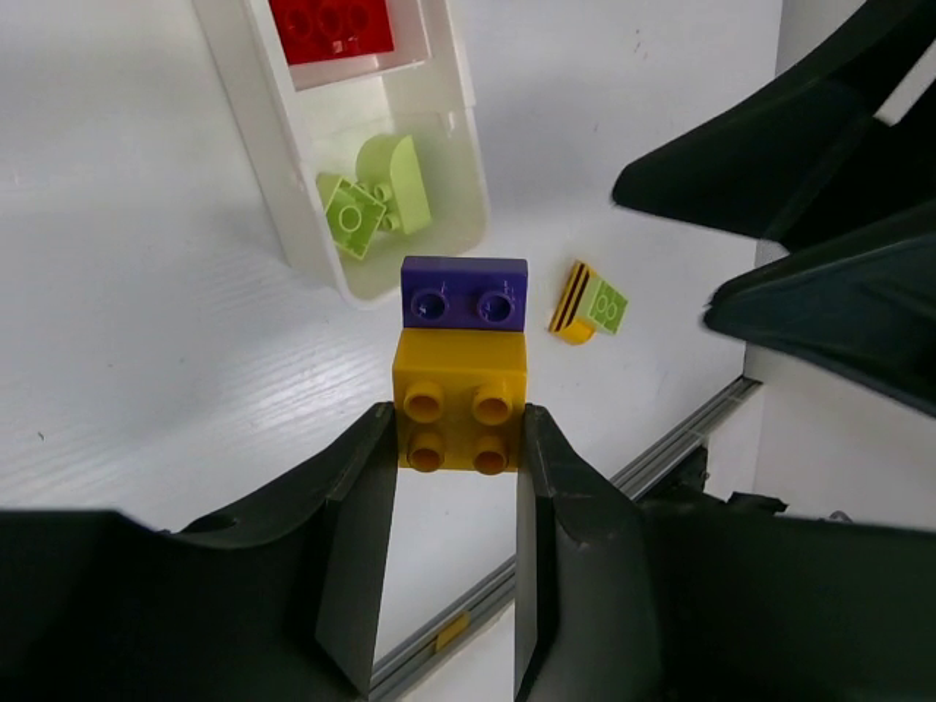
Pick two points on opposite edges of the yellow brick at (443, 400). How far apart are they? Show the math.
Physical size ≈ 3.1 cm
Edge pixels: (394, 399), (524, 402)
Size in pixels = sqrt((524 - 394)^2 + (402 - 399)^2) = 130 px
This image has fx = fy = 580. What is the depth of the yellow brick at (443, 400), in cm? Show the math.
Depth = focal length * physical size / size in pixels = 580 * 3.1 / 130 = 13.8 cm
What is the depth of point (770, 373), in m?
0.836
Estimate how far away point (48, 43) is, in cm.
21.1
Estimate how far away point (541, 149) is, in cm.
40.8
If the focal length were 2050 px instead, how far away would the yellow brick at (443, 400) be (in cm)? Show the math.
Depth = focal length * physical size / size in pixels = 2050 * 3.1 / 130 = 48.9 cm
